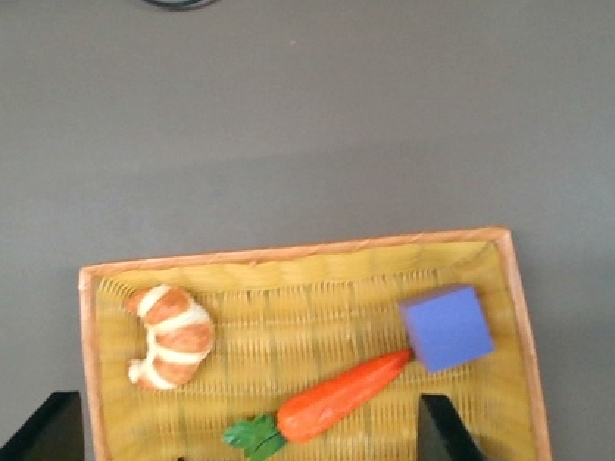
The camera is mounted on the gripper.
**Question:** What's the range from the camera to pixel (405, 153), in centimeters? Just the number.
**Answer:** 58.3

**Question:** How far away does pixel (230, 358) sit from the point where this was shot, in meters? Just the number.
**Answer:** 0.575

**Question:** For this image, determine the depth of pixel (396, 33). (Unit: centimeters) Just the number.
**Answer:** 58.9

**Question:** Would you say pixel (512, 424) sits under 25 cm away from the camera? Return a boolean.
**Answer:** False

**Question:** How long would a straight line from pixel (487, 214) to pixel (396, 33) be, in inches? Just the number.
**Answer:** 8.2

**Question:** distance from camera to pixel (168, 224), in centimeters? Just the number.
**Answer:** 58.7

